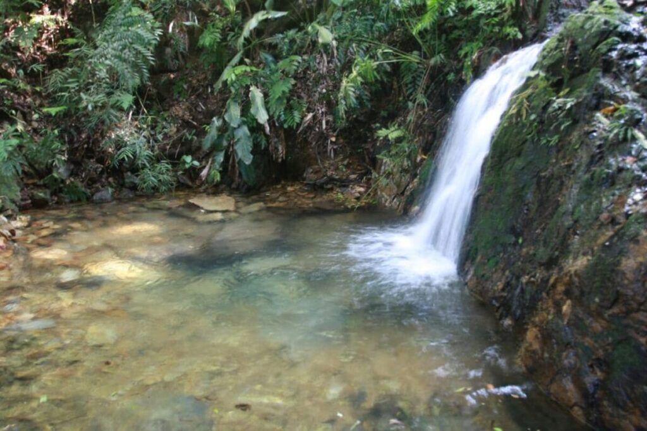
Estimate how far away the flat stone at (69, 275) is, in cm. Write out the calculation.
Edges: (58, 277), (80, 273)
Physical size ~ 18.9 cm
Size in pixels = sqrt((80 - 58)**2 + (277 - 273)**2) = 22 px
Focal length ~ 470 px
Distance from the camera = focal length * physical size / size in pixels = 470 * 18.9 / 22 = 403.8 cm
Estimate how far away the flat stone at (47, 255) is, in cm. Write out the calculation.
Edges: (30, 254), (68, 254)
Physical size ~ 37.0 cm
Size in pixels = 68 - 30 = 38 px
Distance from the camera = focal length * physical size / size in pixels = 470 * 37.0 / 38 = 457.6 cm
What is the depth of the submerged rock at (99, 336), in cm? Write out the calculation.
Edges: (85, 335), (117, 335)
Physical size ~ 21.3 cm
Size in pixels = 117 - 85 = 32 px
Distance from the camera = focal length * physical size / size in pixels = 470 * 21.3 / 32 = 312.8 cm
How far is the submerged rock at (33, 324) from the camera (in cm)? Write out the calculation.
Edges: (5, 328), (55, 322)
Physical size ~ 34.0 cm
Size in pixels = sqrt((55 - 5)**2 + (328 - 322)**2) = 50 px
Distance from the camera = focal length * physical size / size in pixels = 470 * 34.0 / 50 = 319.6 cm
